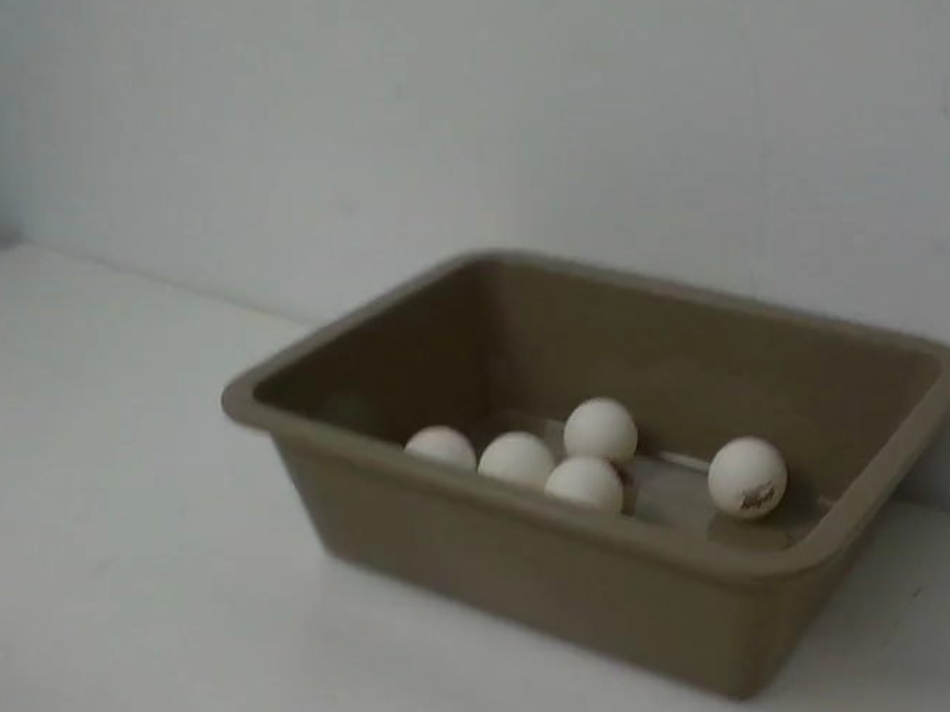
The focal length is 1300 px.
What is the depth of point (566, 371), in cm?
75.7
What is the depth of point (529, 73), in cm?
70.3
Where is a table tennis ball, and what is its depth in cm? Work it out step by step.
Position in the image: (748, 477)
Endpoints: (747, 437), (747, 517)
Size in pixels = 517 − 437 = 80 px
Actual size ≈ 4.1 cm
Distance from the camera = focal length × actual size ÷ size in pixels = 1300 × 4.1 ÷ 80 = 66.6 cm
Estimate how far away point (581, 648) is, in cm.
59.7
